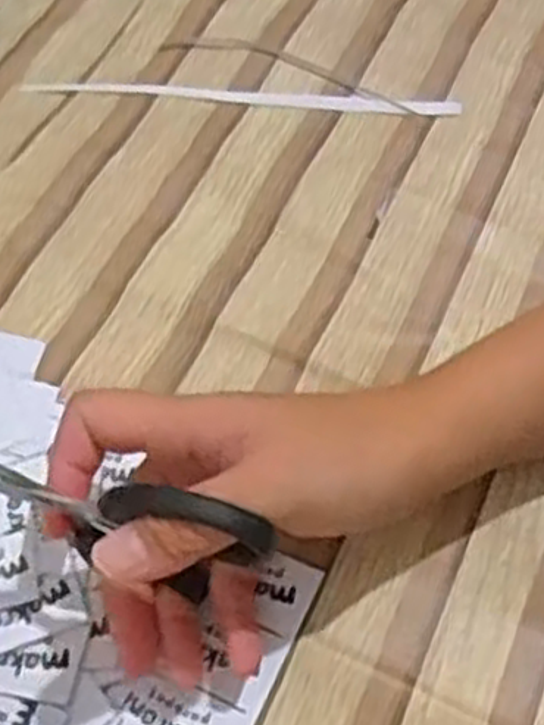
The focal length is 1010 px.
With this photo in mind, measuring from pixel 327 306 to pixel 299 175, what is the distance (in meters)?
0.07

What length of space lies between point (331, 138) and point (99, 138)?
0.352 ft

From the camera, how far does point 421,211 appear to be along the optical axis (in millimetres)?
444

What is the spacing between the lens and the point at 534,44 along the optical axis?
1.603ft

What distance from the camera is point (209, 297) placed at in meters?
0.42

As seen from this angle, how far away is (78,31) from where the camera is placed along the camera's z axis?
1.627ft

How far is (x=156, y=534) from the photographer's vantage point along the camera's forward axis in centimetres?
29.1

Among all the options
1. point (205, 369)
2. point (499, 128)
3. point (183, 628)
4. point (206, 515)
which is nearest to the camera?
point (206, 515)

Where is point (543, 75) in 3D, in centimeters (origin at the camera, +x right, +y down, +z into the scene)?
(13.5, -14.2, 48.0)

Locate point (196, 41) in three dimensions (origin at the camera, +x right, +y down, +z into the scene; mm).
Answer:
(-38, -157, 485)

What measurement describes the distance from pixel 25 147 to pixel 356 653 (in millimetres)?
261

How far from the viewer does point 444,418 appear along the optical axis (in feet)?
1.06

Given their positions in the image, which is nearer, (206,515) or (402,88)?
(206,515)

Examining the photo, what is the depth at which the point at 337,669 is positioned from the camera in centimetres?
35.3

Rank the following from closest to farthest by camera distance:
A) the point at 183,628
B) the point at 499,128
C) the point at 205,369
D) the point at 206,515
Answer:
the point at 206,515 < the point at 183,628 < the point at 205,369 < the point at 499,128

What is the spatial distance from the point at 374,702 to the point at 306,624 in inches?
1.34

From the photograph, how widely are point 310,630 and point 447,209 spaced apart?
0.629 ft

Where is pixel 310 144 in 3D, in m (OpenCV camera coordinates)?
(0.018, -0.102, 0.463)

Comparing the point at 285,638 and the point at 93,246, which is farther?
the point at 93,246

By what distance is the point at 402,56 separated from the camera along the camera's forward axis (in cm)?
49.0

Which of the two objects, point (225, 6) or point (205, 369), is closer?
point (205, 369)

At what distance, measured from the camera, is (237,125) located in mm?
472

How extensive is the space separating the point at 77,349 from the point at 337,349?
0.343 feet
